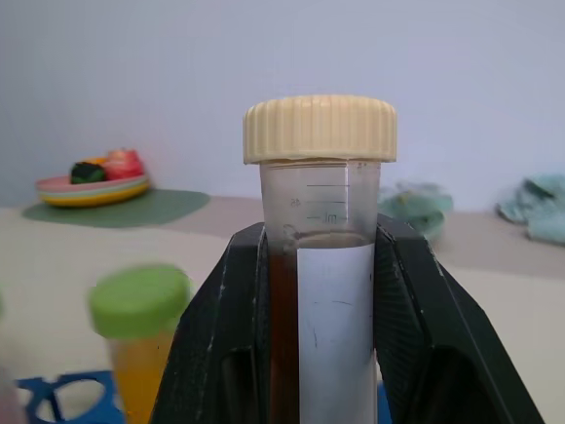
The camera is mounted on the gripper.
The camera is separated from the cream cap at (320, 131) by 7.2cm.
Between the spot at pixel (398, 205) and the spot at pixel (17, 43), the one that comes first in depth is the spot at pixel (398, 205).
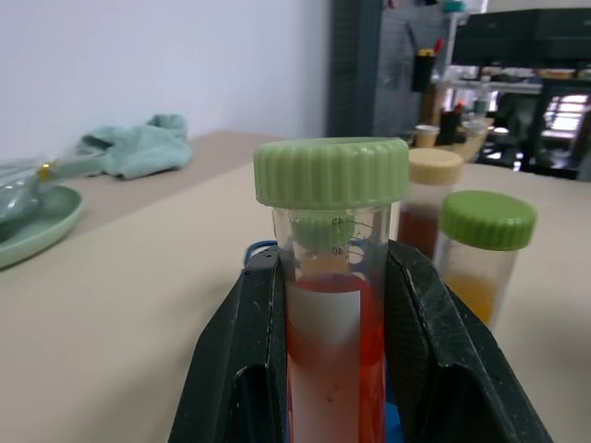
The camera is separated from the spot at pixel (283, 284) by 8.6cm.
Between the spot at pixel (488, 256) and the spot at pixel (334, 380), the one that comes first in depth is the spot at pixel (334, 380).
